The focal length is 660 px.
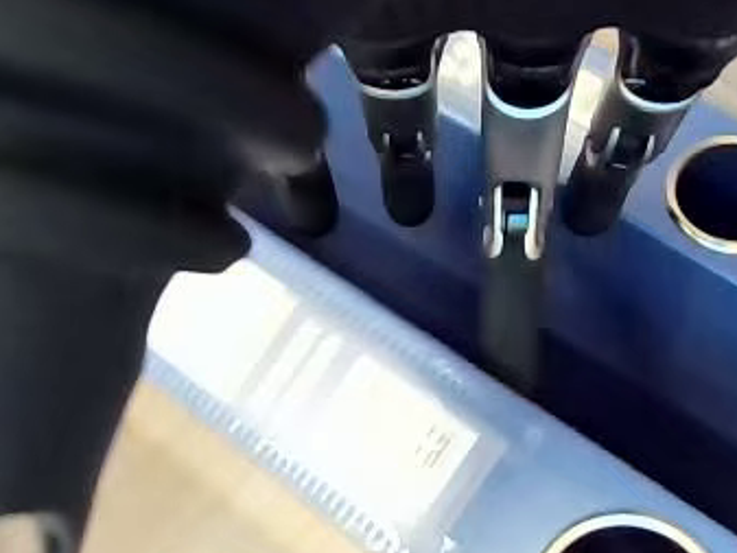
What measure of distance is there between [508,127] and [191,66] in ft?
0.253

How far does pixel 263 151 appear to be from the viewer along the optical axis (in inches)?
2.46

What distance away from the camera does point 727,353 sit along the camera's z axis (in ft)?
0.497

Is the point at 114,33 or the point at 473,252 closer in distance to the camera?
the point at 114,33

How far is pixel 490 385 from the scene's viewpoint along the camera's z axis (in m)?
0.126

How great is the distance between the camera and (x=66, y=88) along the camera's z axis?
5.2 cm

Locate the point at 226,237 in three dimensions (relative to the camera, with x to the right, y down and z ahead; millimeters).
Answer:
(-13, -3, 64)

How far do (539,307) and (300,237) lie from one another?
0.263ft

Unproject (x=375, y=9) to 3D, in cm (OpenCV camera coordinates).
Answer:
(0.1, -2.9, 7.9)

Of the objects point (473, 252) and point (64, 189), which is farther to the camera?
point (473, 252)

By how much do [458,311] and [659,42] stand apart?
0.359 ft

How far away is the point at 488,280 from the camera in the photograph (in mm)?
136

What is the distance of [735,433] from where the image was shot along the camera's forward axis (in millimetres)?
170

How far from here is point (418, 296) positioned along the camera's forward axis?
0.661ft

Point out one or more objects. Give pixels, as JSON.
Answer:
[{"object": "white spine label", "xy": [357, 420]}]

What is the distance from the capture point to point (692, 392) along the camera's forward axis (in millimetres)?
170

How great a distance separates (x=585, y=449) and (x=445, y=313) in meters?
0.084
